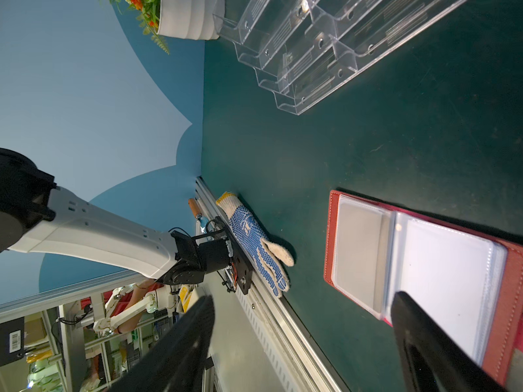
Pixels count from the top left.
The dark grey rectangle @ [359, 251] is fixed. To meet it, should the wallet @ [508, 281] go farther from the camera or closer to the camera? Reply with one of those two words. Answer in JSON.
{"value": "farther"}
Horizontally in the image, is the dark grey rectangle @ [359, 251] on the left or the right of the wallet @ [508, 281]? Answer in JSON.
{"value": "left"}
